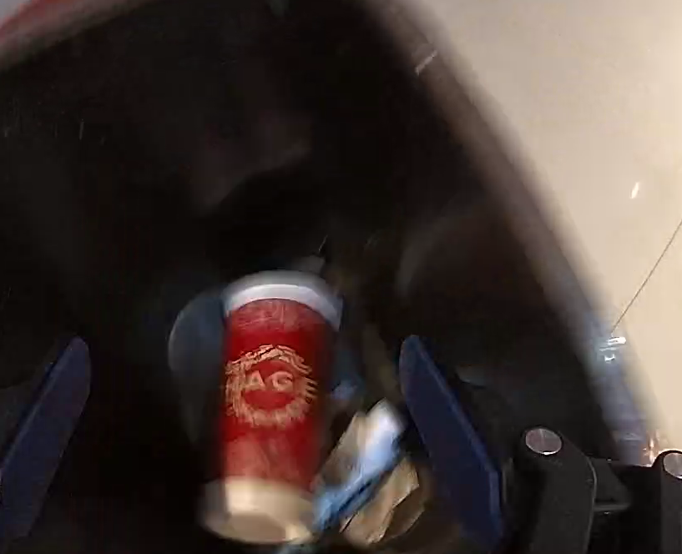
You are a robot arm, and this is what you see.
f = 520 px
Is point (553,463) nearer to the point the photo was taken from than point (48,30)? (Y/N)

Y.

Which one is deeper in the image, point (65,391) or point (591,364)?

Point (591,364) is the more distant one.

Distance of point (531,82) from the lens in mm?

I'd say 832 millimetres.

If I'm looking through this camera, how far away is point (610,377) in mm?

Roughly 109 millimetres from the viewpoint.

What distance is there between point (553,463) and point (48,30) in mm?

Somewhere around 218 millimetres.

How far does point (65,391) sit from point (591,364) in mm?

Looks like 114 millimetres.

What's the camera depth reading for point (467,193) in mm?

140 millimetres from the camera.

